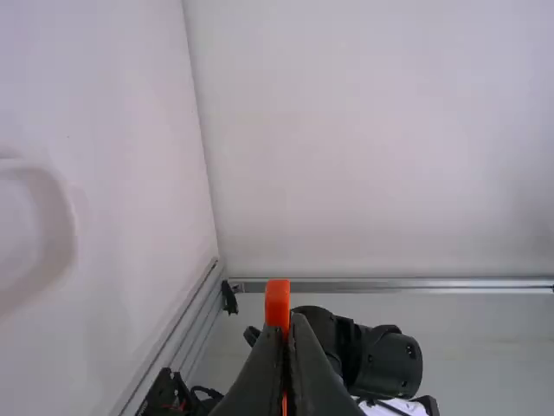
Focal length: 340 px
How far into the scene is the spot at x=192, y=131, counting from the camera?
86.4 cm, roughly.
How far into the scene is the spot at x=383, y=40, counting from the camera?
79.3 cm, roughly.
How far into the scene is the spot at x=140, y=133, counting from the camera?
61.8 cm, roughly.
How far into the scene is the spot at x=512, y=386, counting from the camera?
98.2 cm, roughly.
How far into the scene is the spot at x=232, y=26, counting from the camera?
83.1 cm, roughly.
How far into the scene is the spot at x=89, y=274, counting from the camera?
47.6 cm, roughly.
